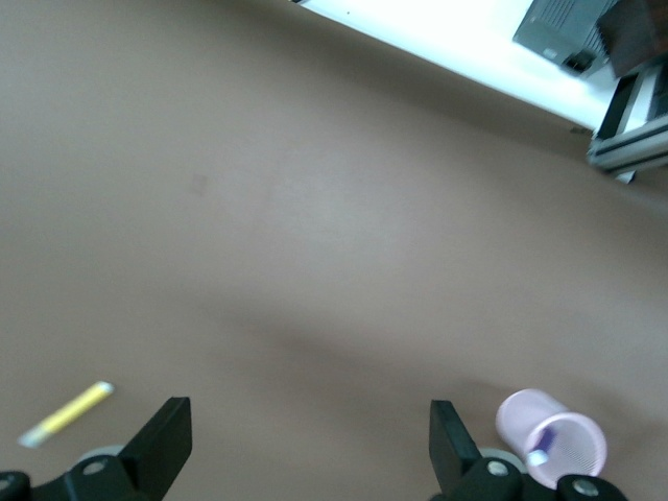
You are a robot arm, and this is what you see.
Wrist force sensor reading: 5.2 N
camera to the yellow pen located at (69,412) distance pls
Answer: 0.541 m
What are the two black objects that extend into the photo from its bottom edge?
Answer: The robot's gripper fingers
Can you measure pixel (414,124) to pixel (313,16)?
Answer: 0.202 m
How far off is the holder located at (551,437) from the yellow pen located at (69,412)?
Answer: 0.631 m
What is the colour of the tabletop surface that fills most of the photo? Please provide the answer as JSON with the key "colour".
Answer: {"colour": "beige"}
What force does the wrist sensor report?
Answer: 5.2 N
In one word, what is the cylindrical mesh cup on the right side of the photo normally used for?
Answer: Storage
